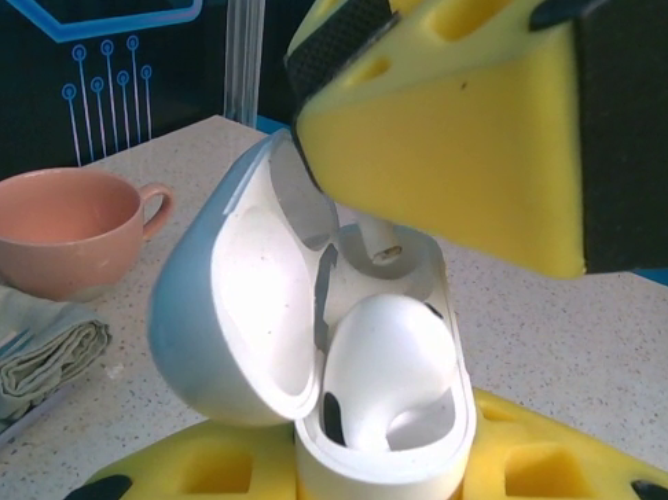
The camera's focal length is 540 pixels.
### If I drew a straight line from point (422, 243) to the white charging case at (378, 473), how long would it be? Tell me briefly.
Close to 42 mm.

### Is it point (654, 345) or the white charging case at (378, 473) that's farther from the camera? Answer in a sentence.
Point (654, 345) is further away.

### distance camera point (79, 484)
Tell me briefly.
Around 332 mm.

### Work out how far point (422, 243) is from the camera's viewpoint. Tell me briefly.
88 mm from the camera.

